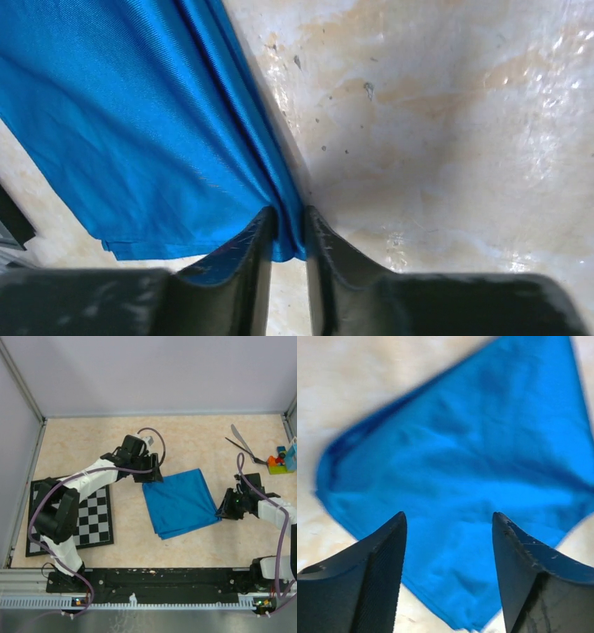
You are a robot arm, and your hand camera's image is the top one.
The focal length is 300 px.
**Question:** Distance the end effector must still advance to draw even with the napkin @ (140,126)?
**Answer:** Roughly 4.8 cm

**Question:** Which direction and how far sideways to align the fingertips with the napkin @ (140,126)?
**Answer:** 8.4 cm left

